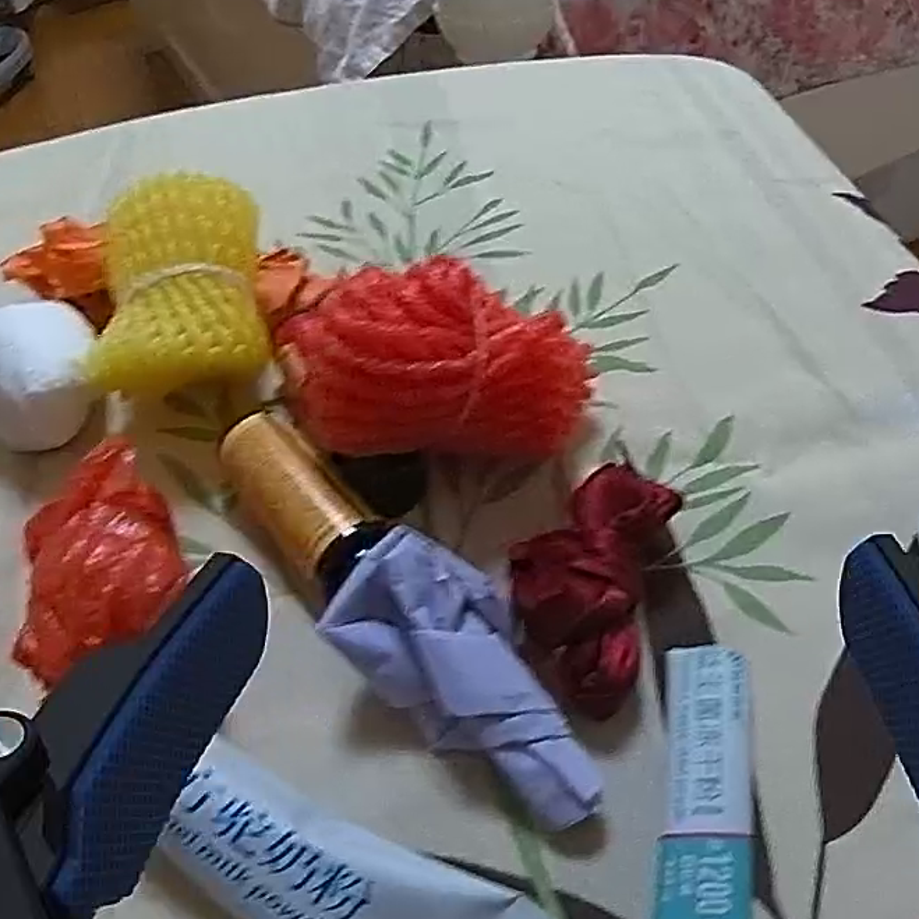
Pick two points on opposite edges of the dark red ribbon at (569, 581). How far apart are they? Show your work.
Physical size ≈ 3.2 cm
Endpoints: (509, 566), (644, 600)
Apparent size = √((644 − 509)² + (600 − 566)²) = 139 px
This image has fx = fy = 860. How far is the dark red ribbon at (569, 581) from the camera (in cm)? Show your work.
Depth = focal length × physical size ÷ apparent size = 860 × 3.2 ÷ 139 = 19.8 cm
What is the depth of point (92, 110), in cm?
184.6
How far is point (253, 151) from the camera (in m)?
0.379
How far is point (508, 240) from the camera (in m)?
0.323
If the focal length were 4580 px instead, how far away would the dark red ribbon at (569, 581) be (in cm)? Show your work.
Depth = focal length × physical size ÷ apparent size = 4580 × 3.2 ÷ 139 = 105.4 cm
